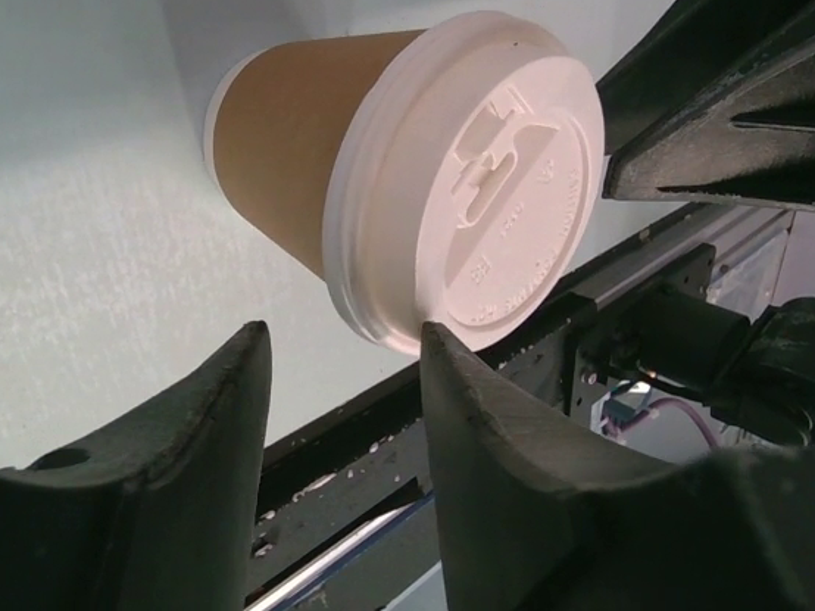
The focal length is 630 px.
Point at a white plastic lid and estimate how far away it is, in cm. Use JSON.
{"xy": [462, 192], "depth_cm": 13.9}
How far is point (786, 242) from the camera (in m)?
0.67
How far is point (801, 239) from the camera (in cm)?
66.1
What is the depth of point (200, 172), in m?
0.21
